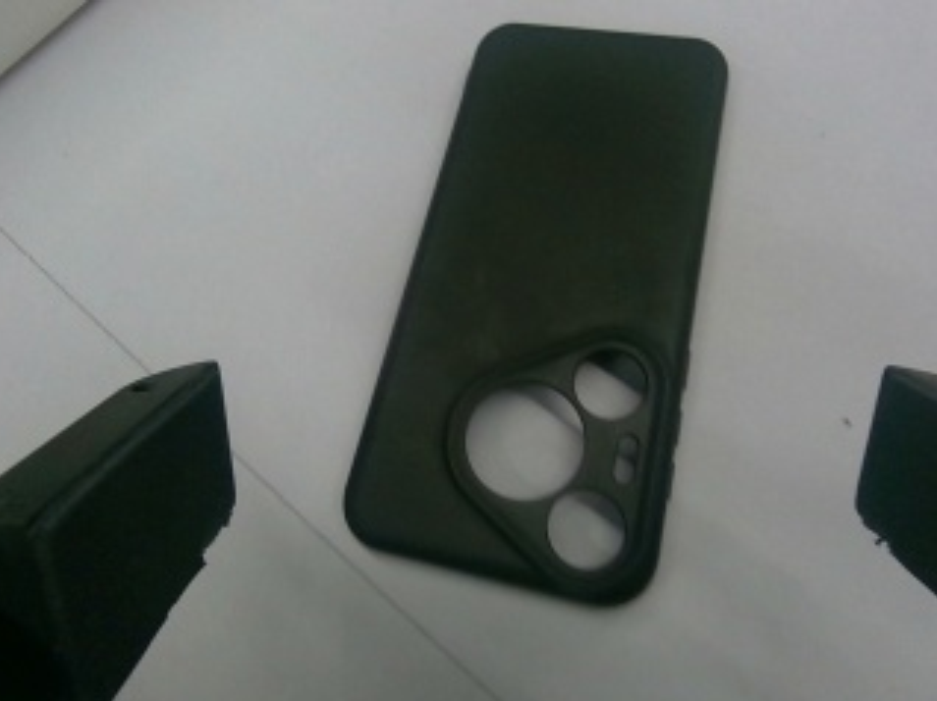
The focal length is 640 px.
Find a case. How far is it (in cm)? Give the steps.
Pixel: (552, 296)
Edges: (410, 279), (689, 330)
Size in the image = sqrt((689 - 410)^2 + (330 - 279)^2) = 284 px
Real size ≈ 7.5 cm
Depth = focal length * real size / size in the image = 640 * 7.5 / 284 = 16.9 cm
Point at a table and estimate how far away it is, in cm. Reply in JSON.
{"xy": [891, 178], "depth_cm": 17.9}
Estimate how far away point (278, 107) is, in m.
0.21
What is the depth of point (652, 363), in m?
0.16
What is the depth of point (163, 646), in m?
0.16
